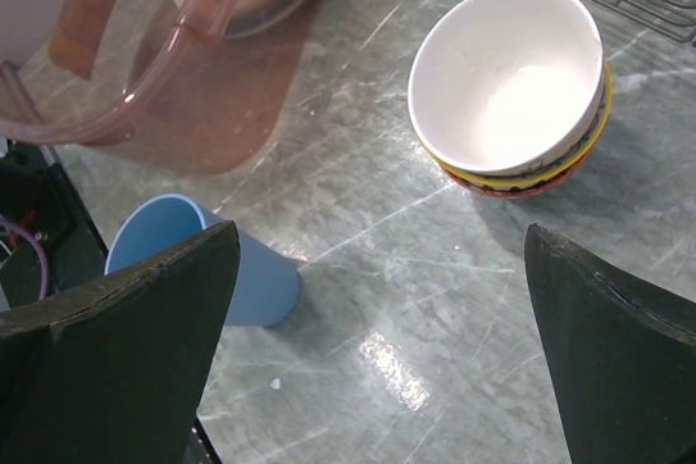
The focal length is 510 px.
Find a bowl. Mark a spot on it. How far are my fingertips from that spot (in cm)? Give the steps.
Where the fingertips would meet: pixel (378, 236), depth ≈ 14.9 cm
Bowl: pixel (505, 86), depth ≈ 34.0 cm
Ahead = object depth - fingertip depth = 34.0 - 14.9 = 19.1 cm
Right of the fingertips ≈ 7.9 cm
Down from the fingertips ≈ -7.8 cm
Total distance = sqrt(ahead^2 + right^2 + down^2) = sqrt(19.1^2 + 7.9^2 + (-7.8)^2) = 22.1 cm
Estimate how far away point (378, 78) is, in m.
0.473
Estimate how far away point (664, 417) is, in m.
0.071
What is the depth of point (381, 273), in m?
0.400
